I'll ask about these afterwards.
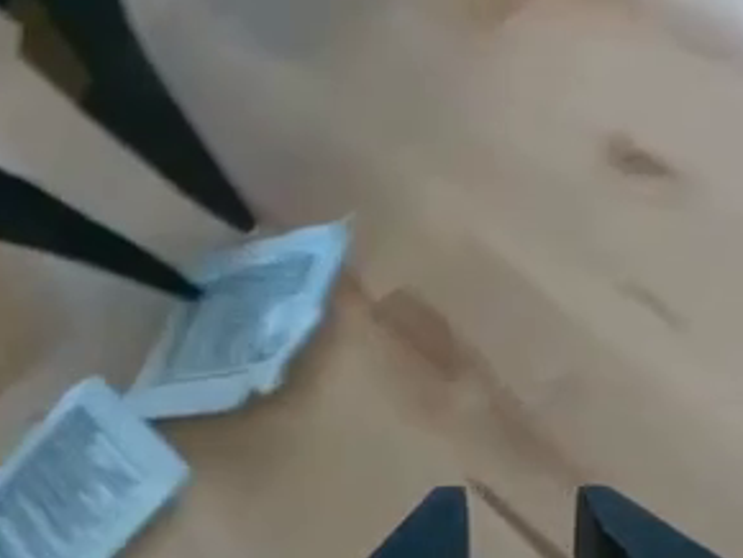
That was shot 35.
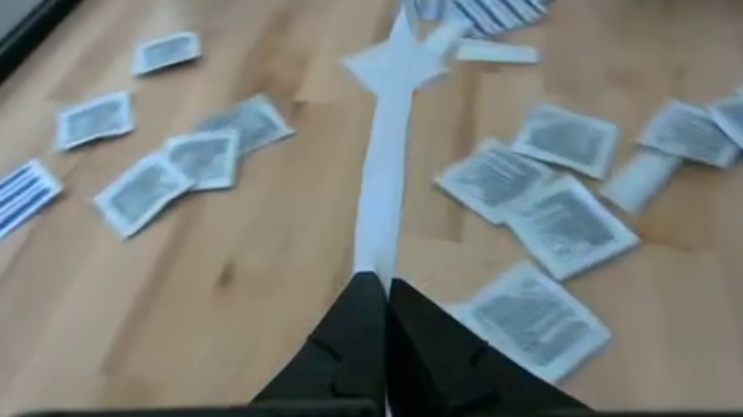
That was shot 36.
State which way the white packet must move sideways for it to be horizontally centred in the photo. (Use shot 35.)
right
